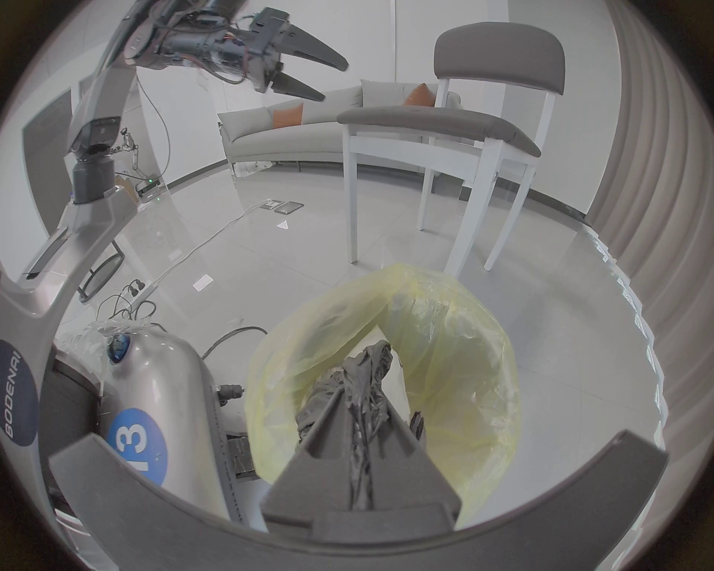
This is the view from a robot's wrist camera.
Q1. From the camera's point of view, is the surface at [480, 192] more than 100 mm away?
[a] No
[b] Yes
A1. [b] Yes

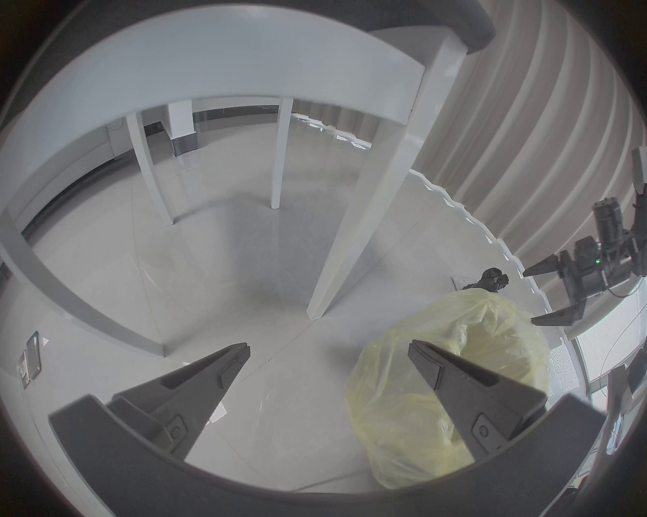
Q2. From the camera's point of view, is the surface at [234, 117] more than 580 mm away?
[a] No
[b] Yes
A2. [b] Yes

